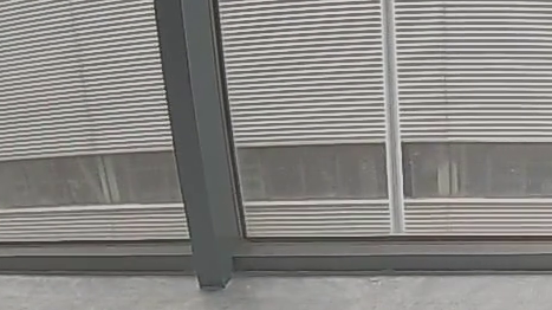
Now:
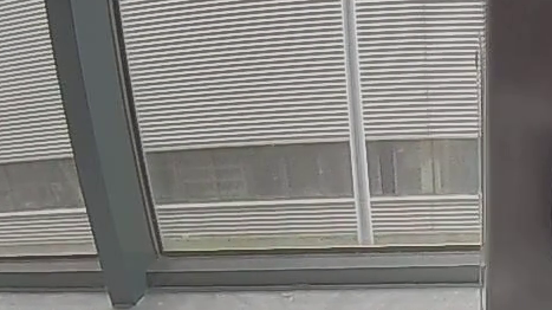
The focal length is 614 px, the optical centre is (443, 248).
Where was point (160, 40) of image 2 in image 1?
[257, 32]
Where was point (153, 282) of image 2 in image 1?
[239, 266]
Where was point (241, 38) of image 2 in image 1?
[339, 33]
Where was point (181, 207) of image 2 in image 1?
[268, 194]
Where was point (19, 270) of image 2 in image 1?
[98, 253]
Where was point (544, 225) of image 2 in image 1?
out of view
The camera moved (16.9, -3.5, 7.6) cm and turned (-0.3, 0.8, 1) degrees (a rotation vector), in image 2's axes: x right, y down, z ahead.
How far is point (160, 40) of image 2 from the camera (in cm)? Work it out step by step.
Match in image 1: (257, 32)
Lens distortion: too large to triangulate
Depth by eye ≈ 121.0 cm
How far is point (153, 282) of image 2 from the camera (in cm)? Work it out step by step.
Match in image 1: (239, 266)
Lens distortion: too large to triangulate
Depth by eye ≈ 136.4 cm
